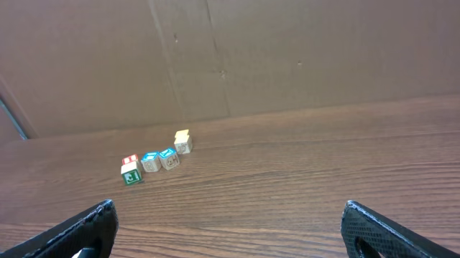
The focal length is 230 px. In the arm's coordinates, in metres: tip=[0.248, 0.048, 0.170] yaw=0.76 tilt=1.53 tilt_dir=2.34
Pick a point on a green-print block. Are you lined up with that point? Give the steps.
Green-print block: pixel (131, 176)
Spot straight below the gripper: below the image
Error right in the image: about -0.227 m
Error up in the image: about 0.290 m
Image right, in the arm's axes = (cos(yaw), sin(yaw)) = (cos(0.76), sin(0.76)) = (0.725, 0.689)
Image up, in the arm's axes = (-sin(yaw), cos(yaw)) = (-0.689, 0.725)
Move = error right * image right + error up * image up = -0.227 * (0.725, 0.689) + 0.290 * (-0.689, 0.725) = (-0.364, 0.054) m
Target = tip + move = (0.248, 0.048) + (-0.364, 0.054) = (-0.116, 0.102) m
Distance to move = sqrt((-0.364)^2 + 0.054^2) = 0.368 m
Lined up (within 0.02 m)? 0.368 >= 0.02, so no
